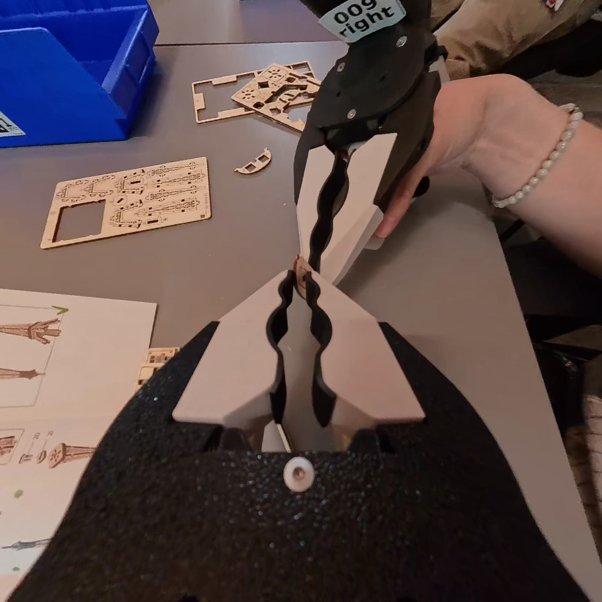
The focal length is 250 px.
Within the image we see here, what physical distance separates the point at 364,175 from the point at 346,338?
4.21 inches

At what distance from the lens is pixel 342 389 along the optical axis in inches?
2.80

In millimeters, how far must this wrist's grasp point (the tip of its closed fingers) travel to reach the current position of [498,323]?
164

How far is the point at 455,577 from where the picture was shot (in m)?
0.038

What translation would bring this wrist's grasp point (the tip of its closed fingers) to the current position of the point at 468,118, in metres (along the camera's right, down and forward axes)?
(0.112, -0.108, 0.016)

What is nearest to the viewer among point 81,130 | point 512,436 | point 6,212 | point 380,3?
point 380,3

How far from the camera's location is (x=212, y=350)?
8.4 centimetres

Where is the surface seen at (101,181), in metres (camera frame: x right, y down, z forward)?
(-0.220, -0.132, 0.278)

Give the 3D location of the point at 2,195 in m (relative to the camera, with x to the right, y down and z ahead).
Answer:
(-0.330, -0.117, 0.279)

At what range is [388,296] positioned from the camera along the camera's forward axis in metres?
0.212

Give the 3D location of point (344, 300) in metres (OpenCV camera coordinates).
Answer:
(0.019, 0.000, 0.109)

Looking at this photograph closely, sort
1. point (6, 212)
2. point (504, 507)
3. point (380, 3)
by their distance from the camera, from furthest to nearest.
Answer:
point (6, 212) → point (380, 3) → point (504, 507)

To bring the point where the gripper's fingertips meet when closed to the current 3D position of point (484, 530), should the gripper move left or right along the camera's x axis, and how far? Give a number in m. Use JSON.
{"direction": "right", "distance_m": 0.031}

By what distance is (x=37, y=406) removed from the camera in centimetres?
16.5

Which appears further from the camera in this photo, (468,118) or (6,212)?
(6,212)

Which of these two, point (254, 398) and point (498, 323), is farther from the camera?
point (498, 323)

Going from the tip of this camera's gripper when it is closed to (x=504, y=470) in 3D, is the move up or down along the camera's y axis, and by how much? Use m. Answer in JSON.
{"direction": "down", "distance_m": 0.051}

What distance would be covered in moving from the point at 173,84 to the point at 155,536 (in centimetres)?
49.0

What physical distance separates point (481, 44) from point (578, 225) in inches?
16.54

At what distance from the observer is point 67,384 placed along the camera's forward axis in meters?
0.174

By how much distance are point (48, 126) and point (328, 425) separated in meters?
0.434

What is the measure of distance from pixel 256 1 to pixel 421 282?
60.7 centimetres

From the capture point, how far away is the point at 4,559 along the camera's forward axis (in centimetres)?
14.2

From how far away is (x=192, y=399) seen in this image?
6.8 cm

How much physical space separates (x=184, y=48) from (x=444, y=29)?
0.517m

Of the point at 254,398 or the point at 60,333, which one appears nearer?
the point at 254,398

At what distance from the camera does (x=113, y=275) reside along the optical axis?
23.2 cm
